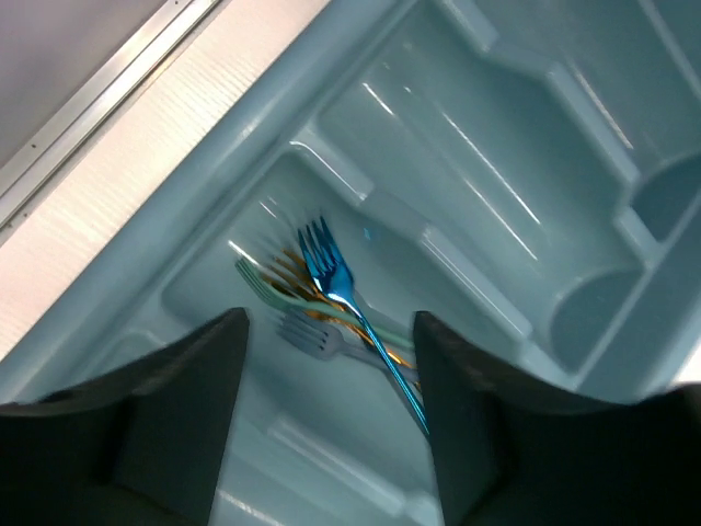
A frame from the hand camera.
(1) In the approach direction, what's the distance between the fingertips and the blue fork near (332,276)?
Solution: Approx. 8.6 cm
